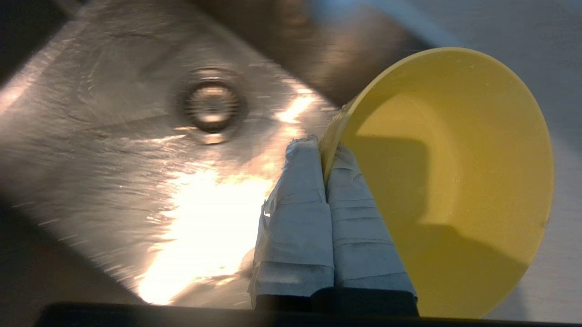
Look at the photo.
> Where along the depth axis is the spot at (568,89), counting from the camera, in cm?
23.4
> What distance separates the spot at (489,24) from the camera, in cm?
24.5
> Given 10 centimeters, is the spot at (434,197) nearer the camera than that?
No
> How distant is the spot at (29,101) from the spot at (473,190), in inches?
21.8
